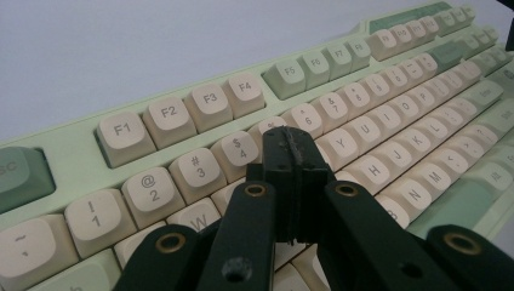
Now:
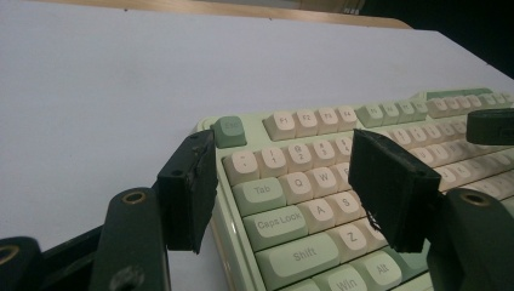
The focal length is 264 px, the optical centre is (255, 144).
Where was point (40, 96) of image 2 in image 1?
out of view
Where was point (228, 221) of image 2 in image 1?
out of view
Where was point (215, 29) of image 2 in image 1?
out of view
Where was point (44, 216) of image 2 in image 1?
out of view
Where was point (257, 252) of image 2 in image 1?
out of view
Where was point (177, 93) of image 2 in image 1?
out of view
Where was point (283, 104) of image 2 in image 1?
[168, 75]
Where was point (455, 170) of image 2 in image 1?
[408, 141]
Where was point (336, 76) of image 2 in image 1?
[251, 14]
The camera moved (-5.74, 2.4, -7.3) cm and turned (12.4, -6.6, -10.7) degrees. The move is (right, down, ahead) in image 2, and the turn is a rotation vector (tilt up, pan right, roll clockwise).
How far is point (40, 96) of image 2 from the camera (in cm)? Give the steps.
In image 1: out of view, so can't triangulate
Depth by eye ≈ 19.5 cm
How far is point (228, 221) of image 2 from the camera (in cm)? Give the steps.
In image 1: out of view, so can't triangulate
Depth by eye ≈ 13.4 cm
